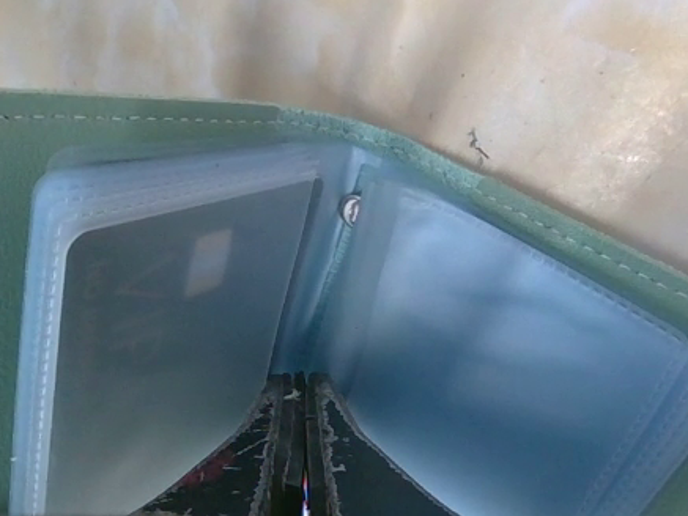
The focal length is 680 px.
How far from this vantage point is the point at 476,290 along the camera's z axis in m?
0.123

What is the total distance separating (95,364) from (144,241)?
20 mm

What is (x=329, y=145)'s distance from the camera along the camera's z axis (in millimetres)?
131

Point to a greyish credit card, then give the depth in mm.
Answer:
(158,328), 110 mm

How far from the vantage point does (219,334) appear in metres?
0.124

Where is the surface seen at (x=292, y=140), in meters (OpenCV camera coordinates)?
(-0.010, -0.021, 0.127)

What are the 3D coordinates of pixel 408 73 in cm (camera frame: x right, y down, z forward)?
(1.2, -3.4, 12.7)

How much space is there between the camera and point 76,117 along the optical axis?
9.5 cm

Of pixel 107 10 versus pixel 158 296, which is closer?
pixel 158 296

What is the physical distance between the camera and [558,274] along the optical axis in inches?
4.49

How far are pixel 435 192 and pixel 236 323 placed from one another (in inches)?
1.73

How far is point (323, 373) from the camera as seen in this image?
0.146 metres

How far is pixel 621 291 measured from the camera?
111 millimetres

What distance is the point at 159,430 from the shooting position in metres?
0.120

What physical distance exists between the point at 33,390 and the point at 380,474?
5.1cm

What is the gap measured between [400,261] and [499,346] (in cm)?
2.5

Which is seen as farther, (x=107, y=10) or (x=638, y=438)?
(x=107, y=10)

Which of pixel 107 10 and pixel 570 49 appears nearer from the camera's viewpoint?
pixel 570 49
